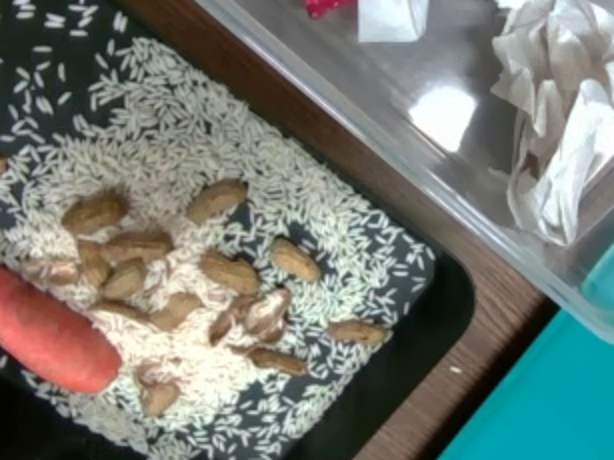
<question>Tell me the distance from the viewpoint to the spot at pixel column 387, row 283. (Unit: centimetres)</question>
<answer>30.2 centimetres.</answer>
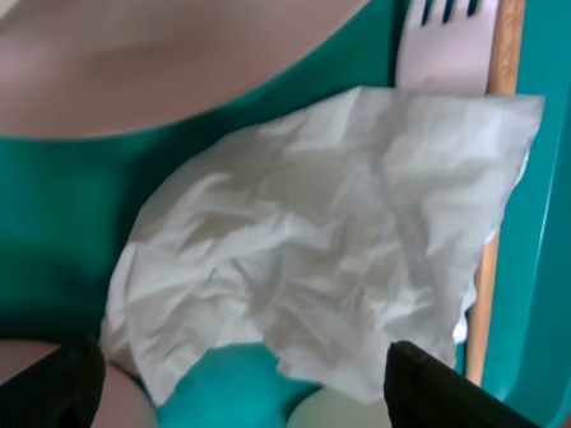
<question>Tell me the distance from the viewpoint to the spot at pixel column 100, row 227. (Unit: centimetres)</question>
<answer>12.8 centimetres.</answer>
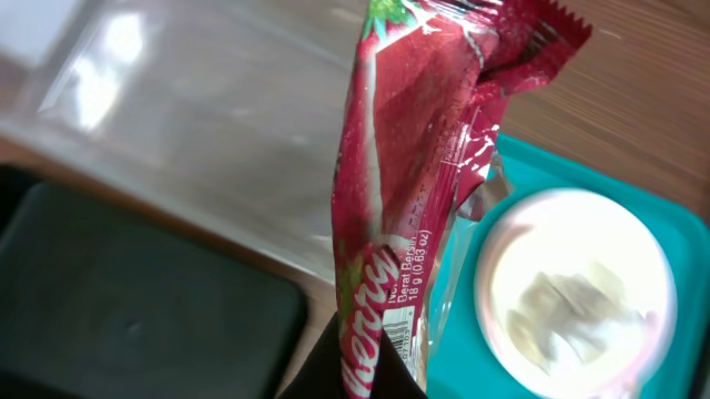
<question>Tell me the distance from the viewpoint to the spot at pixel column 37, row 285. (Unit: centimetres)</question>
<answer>29.5 centimetres.</answer>
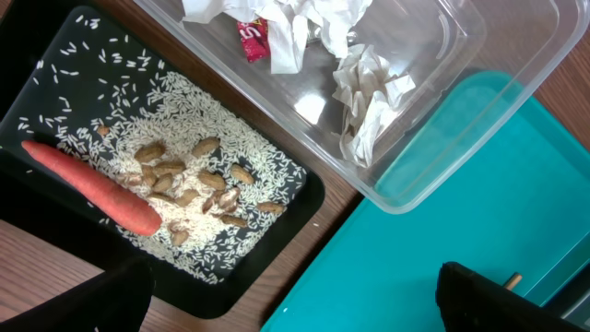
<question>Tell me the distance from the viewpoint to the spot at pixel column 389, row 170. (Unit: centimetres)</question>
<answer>30.3 centimetres.</answer>
